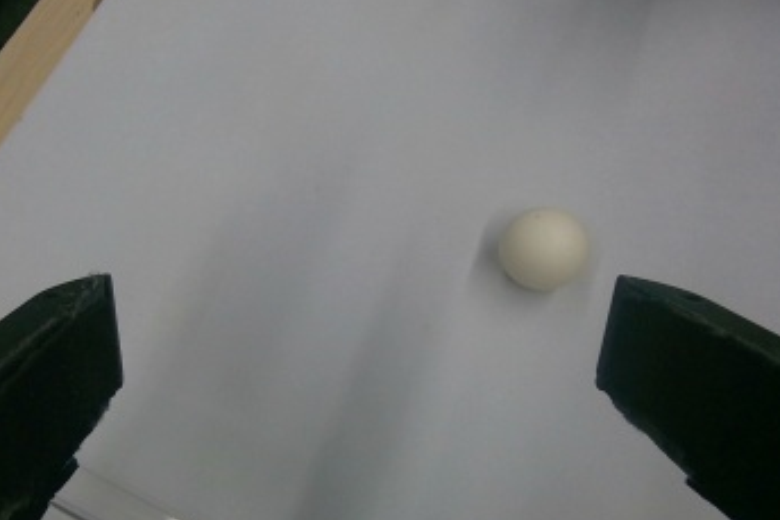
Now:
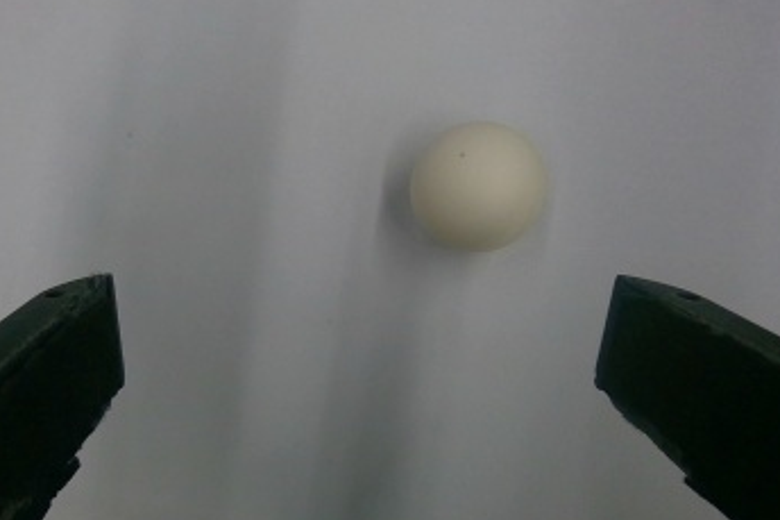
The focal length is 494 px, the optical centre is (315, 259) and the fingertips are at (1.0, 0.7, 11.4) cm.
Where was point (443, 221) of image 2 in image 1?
[518, 267]
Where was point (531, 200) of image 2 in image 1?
[579, 258]
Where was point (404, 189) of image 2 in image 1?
[494, 250]
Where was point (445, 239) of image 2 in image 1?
[519, 273]
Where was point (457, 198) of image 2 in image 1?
[528, 246]
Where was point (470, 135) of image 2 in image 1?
[540, 211]
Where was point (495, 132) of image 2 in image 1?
[557, 212]
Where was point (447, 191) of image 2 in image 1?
[521, 242]
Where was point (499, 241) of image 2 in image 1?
[555, 280]
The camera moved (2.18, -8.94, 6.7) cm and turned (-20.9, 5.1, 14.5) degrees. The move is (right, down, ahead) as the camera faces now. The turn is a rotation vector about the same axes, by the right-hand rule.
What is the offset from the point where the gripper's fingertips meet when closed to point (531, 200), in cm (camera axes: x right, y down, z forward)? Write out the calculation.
In image 1: (579, 258)
Lens distortion: small
With the camera's turn undone = (579, 258) rotated by (20.9, -5.1, -14.5) degrees = (514, 9)
Shift in y = 9 - 200 = -191 px
Pixels from centre = 9 - 259 = -250 px
Depth = (focal length × move down - pixels from centre × move ahead) / shift = (494 × (-8.94) - (-250) × 6.7) / (-191) = (-4416.36 - (-1675)) / (-191) = -2741.36 / (-191) = 14.4 cm
Right of the camera = (x - centre x) × depth / focal length = (531 - 315) × 14.4 / 494 = 6.3 cm
Down from the camera = (y - centre y) × depth / focal length = (200 - 259) × 14.4 / 494 = -1.7 cm
Offset = (right, down, depth) - fingertips = (6.3, -1.7, 14.4) - (1.0, 0.7, 11.4) = (5.3, -2.4, 3.0) cm
Would the fingertips close on that exact spot? no
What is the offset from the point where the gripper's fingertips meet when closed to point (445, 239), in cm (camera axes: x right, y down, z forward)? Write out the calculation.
In image 1: (519, 273)
Lens distortion: small
With the camera's turn undone = (519, 273) rotated by (20.9, -5.1, -14.5) degrees = (456, 41)
Shift in y = 41 - 239 = -198 px
Pixels from centre = 41 - 259 = -218 px
Depth = (focal length × move down - pixels from centre × move ahead) / shift = (494 × (-8.94) - (-218) × 6.7) / (-198) = (-4416.36 - (-1460.6)) / (-198) = -2955.76 / (-198) = 14.9 cm
Right of the camera = (x - centre x) × depth / focal length = (445 - 315) × 14.9 / 494 = 3.9 cm
Down from the camera = (y - centre y) × depth / focal length = (239 - 259) × 14.9 / 494 = -0.6 cm
Offset = (right, down, depth) - fingertips = (3.9, -0.6, 14.9) - (1.0, 0.7, 11.4) = (2.9, -1.3, 3.5) cm
Would the fingertips close on that exact spot? no
